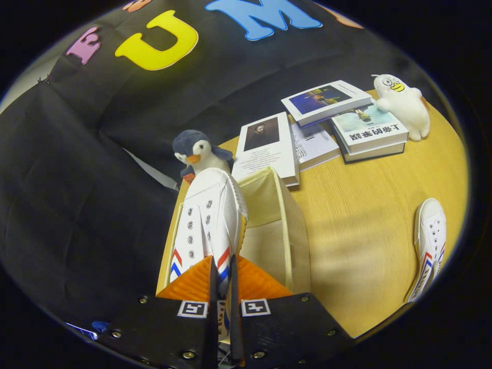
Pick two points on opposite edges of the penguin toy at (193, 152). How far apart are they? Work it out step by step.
Real span ≈ 14.5 cm
Opposite edges: (174, 154), (227, 150)
Apparent span = √((227 − 174)² + (154 − 150)²) = 53 px
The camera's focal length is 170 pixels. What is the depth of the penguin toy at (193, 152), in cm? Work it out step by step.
Distance = focal length × real span ÷ apparent span = 170 × 14.5 ÷ 53 = 46.5 cm
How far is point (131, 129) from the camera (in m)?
0.744
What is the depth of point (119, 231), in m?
0.737
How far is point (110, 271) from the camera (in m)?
0.609
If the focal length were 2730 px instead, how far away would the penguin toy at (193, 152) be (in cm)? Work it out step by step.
Distance = focal length × real span ÷ apparent span = 2730 × 14.5 ÷ 53 = 746.9 cm
